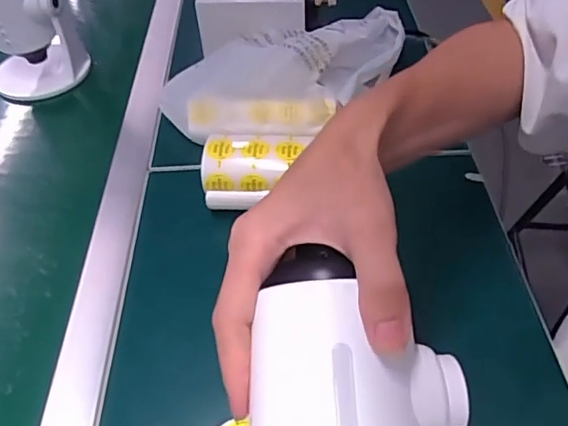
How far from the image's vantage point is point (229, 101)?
549mm

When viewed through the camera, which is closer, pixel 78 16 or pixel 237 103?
pixel 237 103

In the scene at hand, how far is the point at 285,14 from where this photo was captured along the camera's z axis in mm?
598

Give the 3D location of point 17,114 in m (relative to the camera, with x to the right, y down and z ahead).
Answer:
(-0.328, -0.122, 0.648)

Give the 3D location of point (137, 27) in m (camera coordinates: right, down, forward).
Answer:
(-0.316, -0.403, 1.122)

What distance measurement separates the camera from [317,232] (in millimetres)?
243

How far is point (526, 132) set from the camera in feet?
1.204

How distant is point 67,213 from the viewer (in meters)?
0.532

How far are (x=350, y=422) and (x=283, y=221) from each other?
8.9 centimetres

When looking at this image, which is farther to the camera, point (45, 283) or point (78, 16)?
point (78, 16)

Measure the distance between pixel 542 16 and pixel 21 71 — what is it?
23.62 inches

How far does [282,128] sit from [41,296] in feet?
0.942

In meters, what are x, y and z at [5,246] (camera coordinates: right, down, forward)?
(-0.265, 0.031, 0.508)

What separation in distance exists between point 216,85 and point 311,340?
1.370ft

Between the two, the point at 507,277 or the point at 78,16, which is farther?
the point at 78,16

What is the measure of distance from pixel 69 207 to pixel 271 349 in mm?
375

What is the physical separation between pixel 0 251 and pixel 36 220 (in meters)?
0.043

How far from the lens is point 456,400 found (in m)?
0.242

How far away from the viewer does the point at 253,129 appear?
571 millimetres

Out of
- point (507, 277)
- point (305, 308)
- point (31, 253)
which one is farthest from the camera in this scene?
point (31, 253)

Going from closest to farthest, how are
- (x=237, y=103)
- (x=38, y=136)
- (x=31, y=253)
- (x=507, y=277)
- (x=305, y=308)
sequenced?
(x=305, y=308) < (x=507, y=277) < (x=31, y=253) < (x=237, y=103) < (x=38, y=136)

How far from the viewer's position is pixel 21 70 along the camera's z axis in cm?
66.2

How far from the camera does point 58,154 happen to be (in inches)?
24.22
